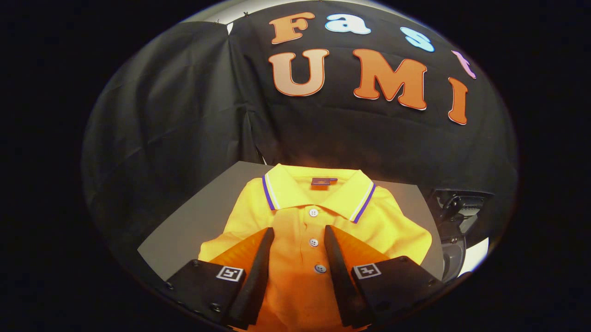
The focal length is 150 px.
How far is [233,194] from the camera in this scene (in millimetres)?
280

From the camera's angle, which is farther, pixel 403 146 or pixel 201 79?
pixel 403 146

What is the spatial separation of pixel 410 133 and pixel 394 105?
0.184 meters

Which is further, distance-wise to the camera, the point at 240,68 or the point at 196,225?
the point at 240,68

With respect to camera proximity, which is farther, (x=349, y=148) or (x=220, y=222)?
(x=349, y=148)

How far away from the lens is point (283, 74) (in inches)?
24.61

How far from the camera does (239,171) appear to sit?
1.191 feet

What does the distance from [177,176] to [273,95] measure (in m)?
0.698

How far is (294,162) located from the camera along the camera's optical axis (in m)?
0.962

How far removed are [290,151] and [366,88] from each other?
613mm

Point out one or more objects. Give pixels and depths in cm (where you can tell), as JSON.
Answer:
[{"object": "grey table", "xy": [194, 222], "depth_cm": 20.1}, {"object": "yellow polo shirt", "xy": [318, 216]}]

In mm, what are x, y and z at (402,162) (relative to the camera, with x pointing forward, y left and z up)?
(689, -576, 39)

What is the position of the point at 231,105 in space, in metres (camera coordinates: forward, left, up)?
(0.686, 0.378, 0.400)

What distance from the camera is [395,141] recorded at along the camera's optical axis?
646 millimetres

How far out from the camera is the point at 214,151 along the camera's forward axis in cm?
69.3

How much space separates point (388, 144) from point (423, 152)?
9.25 inches

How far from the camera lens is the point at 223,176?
0.341 m

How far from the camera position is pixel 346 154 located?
79.6 centimetres
